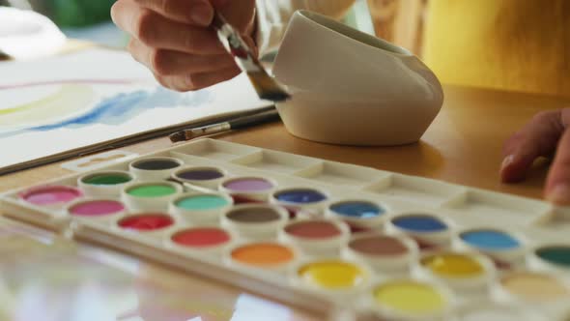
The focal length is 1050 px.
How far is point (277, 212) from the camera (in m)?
0.494
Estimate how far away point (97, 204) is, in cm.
50.4
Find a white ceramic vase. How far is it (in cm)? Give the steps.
Pixel: (353, 86)
Edges: (277, 55), (434, 117)
Size in pixels = √((434 − 277)² + (117 − 55)²) = 169 px
Real size ≈ 9.6 cm
Distance from the camera = focal length × real size ÷ size in pixels = 1050 × 9.6 ÷ 169 = 59.6 cm
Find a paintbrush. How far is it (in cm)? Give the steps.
Pixel: (225, 126)
Edges: (170, 138), (278, 114)
Size in pixels = √((278 − 170)² + (138 − 114)²) = 111 px
Real size ≈ 6.8 cm
Distance from the camera = focal length × real size ÷ size in pixels = 1050 × 6.8 ÷ 111 = 64.3 cm
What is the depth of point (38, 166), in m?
0.577
